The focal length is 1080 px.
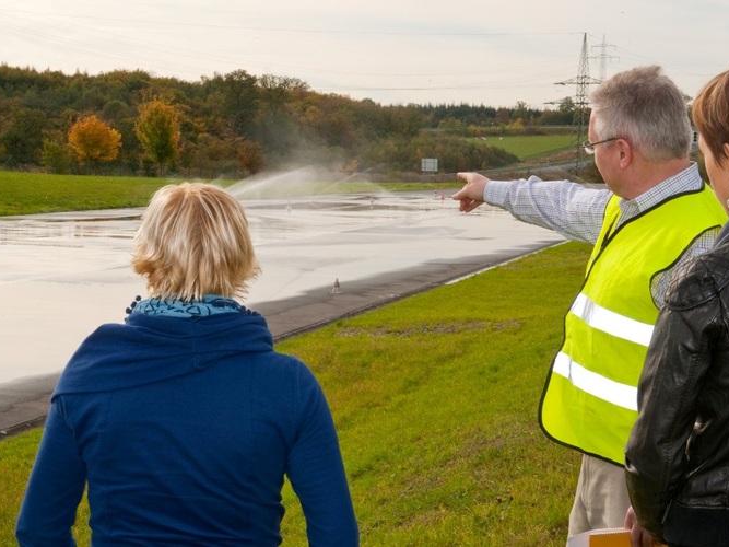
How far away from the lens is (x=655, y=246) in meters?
3.28

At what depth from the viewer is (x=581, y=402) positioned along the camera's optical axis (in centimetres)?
342

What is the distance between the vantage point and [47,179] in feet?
204

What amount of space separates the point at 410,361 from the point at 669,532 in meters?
9.72

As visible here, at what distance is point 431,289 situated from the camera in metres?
20.0

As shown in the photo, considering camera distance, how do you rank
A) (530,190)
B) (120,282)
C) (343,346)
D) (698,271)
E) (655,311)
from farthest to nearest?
(120,282) → (343,346) → (530,190) → (655,311) → (698,271)

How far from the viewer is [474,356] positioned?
1224 cm

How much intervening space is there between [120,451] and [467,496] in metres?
4.35

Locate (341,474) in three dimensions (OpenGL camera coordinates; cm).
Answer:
(-6, -49, -265)

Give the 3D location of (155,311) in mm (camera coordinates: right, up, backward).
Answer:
(-511, -92, -2658)

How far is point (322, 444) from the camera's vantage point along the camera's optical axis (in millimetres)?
2613

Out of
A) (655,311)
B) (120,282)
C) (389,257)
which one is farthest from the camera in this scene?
(389,257)

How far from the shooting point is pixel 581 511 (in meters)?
3.66

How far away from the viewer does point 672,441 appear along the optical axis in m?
2.45

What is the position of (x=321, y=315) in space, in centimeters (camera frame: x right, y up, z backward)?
(-65, -64, -1637)

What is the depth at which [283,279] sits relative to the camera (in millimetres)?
20786

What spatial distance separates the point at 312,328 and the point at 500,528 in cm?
945

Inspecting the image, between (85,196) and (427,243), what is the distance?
28.0m

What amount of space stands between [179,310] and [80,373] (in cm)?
28

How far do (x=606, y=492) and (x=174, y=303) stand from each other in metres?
1.62

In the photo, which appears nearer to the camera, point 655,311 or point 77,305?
point 655,311

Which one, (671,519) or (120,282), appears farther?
(120,282)

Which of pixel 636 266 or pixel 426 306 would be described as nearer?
pixel 636 266
